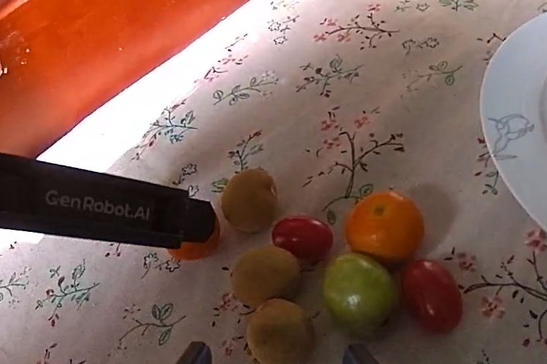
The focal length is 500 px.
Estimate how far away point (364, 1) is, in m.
0.34
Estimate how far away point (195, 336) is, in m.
0.22
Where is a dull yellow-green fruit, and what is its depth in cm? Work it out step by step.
Location: (277, 329)
Edge pixels: (246, 333), (314, 333)
Size in pixels = 314 - 246 = 68 px
Actual size: about 2.5 cm
Depth = focal length * actual size / size in pixels = 500 * 2.5 / 68 = 18.4 cm
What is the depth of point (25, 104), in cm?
35.0
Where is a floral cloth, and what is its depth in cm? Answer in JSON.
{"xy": [341, 83], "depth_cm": 29.4}
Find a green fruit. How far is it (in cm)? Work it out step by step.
Location: (360, 287)
Edge pixels: (326, 270), (389, 314)
Size in pixels = sqrt((389 - 326)^2 + (314 - 270)^2) = 77 px
Actual size: about 2.9 cm
Depth = focal length * actual size / size in pixels = 500 * 2.9 / 77 = 18.8 cm
